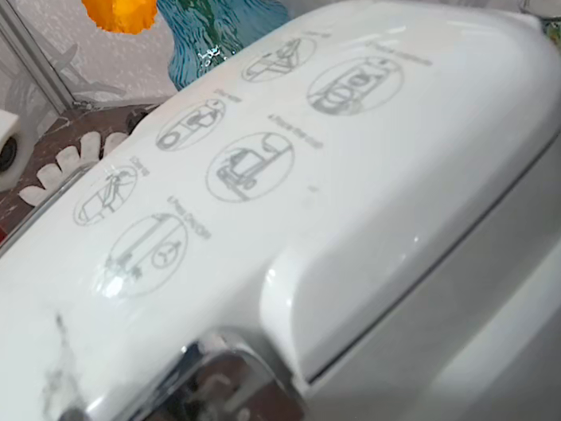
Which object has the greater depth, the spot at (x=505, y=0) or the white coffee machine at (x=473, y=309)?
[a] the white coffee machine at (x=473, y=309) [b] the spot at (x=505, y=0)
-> b
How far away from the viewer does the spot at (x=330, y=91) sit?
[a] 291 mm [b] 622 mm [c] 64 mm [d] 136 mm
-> d
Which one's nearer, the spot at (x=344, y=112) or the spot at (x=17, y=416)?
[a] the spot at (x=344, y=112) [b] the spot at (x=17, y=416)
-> b
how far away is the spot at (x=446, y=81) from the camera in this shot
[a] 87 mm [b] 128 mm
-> b
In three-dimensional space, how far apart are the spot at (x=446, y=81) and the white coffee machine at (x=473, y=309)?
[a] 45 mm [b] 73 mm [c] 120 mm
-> a
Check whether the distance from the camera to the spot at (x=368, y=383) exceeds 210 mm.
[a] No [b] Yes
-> a
